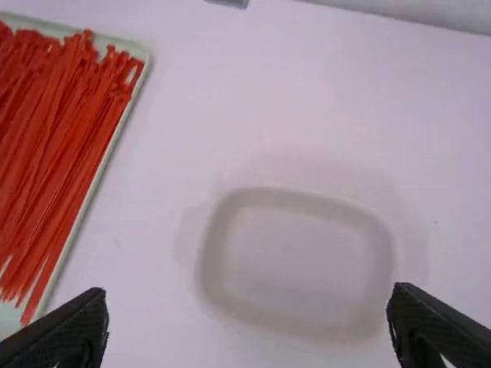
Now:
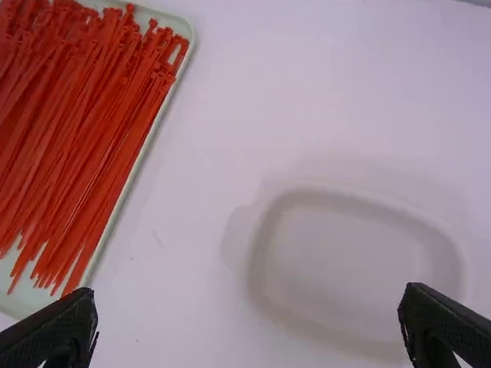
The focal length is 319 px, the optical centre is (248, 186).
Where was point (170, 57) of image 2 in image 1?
[127, 77]
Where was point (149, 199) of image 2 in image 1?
[109, 209]
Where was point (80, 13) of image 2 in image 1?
[42, 42]
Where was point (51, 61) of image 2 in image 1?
[14, 86]
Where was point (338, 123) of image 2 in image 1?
[282, 129]
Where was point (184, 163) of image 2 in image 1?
[141, 173]
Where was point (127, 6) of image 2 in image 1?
[85, 32]
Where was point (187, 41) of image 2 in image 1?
[142, 63]
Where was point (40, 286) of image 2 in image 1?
[4, 299]
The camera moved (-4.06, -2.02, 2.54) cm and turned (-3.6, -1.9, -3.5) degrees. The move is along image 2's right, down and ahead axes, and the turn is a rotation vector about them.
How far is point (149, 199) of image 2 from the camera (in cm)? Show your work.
In image 1: (109, 209)
Lens distortion: small
With the camera's turn undone = (109, 209) rotated by (3.6, 1.9, 3.5) degrees = (121, 181)
Shift in x = 121 - 149 = -28 px
Pixels from centre = 121 - 248 = -127 px
Depth = (focal length * move right - pixels from centre * move ahead) / shift = (319 * (-4.06) - (-127) * 2.54) / (-28) = (-1295.14 - (-322.58)) / (-28) = -972.56 / (-28) = 34.7 cm
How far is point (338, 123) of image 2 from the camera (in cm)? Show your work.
In image 1: (282, 129)
Lens distortion: small
With the camera's turn undone = (282, 129) rotated by (3.6, 1.9, 3.5) degrees = (297, 110)
Shift in x = 297 - 338 = -41 px
Pixels from centre = 297 - 248 = 49 px
Depth = (focal length * move right - pixels from centre * move ahead) / shift = (319 * (-4.06) - 49 * 2.54) / (-41) = (-1295.14 - 124.46) / (-41) = -1419.6 / (-41) = 34.6 cm
